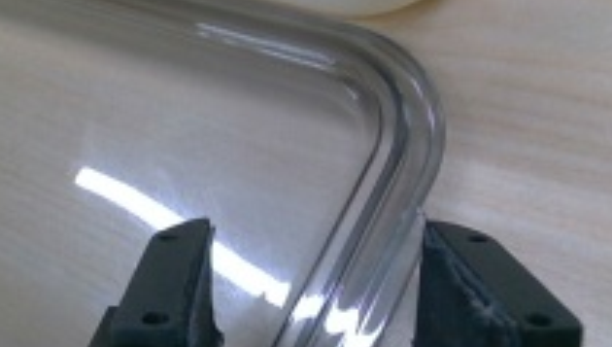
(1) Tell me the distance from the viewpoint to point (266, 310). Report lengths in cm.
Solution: 12.0 cm
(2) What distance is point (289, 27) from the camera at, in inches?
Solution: 6.0 in
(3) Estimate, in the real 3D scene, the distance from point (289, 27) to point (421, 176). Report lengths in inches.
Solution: 2.0 in
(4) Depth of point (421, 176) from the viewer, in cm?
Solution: 13.0 cm
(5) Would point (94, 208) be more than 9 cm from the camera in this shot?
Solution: yes
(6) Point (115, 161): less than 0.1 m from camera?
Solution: no
